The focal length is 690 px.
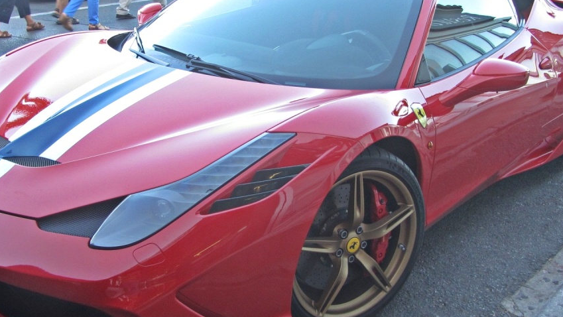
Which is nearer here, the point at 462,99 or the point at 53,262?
the point at 53,262

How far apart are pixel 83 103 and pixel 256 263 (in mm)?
957

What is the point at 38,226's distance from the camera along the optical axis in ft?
6.57

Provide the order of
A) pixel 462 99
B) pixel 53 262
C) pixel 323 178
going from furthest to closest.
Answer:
pixel 462 99
pixel 323 178
pixel 53 262

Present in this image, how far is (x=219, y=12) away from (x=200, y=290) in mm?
1683

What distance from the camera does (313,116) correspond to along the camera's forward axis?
7.87ft

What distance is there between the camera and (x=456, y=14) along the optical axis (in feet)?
10.8

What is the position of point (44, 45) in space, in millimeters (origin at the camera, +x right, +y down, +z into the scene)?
(-1152, -548, 3308)

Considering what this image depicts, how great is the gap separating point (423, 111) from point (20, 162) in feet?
5.06

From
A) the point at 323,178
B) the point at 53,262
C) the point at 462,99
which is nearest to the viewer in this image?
the point at 53,262

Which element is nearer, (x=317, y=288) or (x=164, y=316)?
(x=164, y=316)

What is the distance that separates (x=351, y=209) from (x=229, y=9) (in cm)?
128

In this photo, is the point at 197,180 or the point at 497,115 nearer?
the point at 197,180

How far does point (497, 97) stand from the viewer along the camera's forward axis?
322cm

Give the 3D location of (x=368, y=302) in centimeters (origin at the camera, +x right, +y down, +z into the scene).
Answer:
(33, 55, 266)

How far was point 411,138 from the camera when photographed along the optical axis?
8.84ft

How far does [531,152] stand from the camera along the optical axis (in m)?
3.78

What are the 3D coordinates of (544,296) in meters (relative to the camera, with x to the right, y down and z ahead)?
(1.12, 0.59, 2.98)

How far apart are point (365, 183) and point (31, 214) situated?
3.91ft

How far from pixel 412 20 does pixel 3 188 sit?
1.83 meters

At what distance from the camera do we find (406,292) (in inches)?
117

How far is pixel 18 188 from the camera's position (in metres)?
2.11

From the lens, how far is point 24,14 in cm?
794
